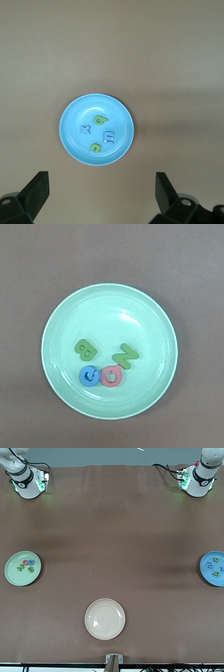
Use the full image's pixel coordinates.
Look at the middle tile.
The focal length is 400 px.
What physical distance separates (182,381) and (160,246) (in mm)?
200

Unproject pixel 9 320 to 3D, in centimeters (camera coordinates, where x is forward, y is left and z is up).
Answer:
(61.5, 15.2, 2.2)

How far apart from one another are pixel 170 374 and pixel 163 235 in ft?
0.656

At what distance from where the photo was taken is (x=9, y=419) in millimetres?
624

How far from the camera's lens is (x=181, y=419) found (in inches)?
23.28

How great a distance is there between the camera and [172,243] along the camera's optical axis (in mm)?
580

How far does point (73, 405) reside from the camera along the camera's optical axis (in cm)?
58.7

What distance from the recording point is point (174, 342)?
0.564 metres

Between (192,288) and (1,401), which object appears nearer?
(192,288)

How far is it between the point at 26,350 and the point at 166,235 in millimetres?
269

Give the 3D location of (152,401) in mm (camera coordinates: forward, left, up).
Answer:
(573, -60, -97)

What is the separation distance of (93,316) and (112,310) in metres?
0.030

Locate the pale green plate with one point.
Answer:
(61, 392)

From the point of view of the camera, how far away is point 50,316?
60.7 centimetres

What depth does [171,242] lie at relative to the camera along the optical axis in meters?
0.580

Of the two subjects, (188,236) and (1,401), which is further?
(1,401)

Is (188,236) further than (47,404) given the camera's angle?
No

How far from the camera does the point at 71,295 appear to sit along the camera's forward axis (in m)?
0.573
